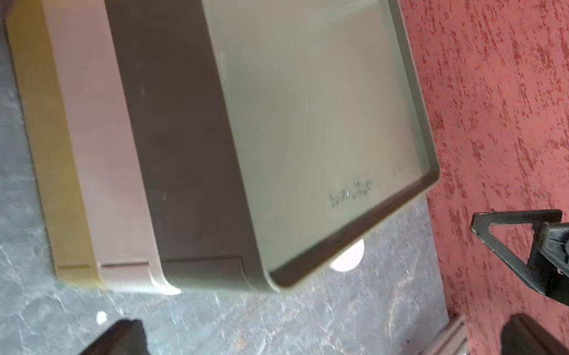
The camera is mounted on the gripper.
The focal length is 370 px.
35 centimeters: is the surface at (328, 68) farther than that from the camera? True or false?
false
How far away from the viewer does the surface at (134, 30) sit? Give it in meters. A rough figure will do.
0.17 meters, roughly.
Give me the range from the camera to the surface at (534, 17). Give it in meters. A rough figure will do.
0.67 meters, roughly.
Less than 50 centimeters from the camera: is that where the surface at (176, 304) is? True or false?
true
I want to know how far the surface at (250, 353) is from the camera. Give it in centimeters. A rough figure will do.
I'd estimate 40 centimeters.
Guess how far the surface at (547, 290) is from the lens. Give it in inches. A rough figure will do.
12 inches, roughly.
